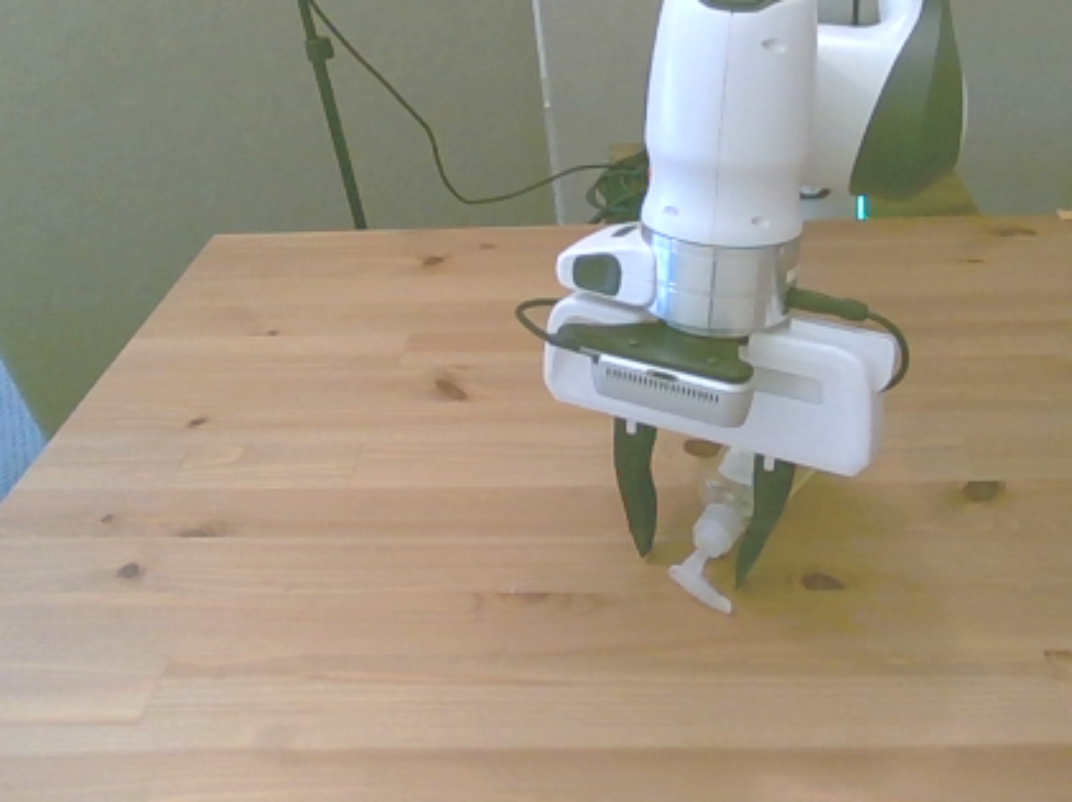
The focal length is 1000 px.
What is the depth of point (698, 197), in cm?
49.8
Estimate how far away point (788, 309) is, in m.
0.54
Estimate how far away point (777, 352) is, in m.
0.53
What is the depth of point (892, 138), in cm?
54.6
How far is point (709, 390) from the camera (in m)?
0.56
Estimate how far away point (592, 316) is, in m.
0.57
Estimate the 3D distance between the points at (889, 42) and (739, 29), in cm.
12.9
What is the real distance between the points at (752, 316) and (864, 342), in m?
0.06
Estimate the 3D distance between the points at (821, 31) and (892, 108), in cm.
6.4
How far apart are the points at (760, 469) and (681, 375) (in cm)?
7.1
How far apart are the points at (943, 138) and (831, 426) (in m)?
0.17
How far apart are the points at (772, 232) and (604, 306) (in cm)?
10.9
